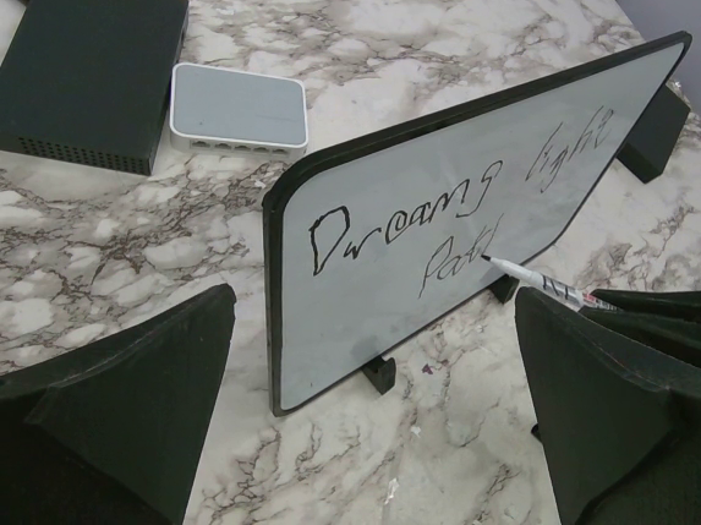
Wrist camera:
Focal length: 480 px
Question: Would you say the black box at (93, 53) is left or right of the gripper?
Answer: left

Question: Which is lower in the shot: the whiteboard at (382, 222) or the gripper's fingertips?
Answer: the gripper's fingertips

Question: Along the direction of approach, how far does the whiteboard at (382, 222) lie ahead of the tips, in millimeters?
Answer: approximately 54 mm

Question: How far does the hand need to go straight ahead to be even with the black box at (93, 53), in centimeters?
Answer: approximately 24.1 cm

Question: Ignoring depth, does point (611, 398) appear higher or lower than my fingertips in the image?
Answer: lower

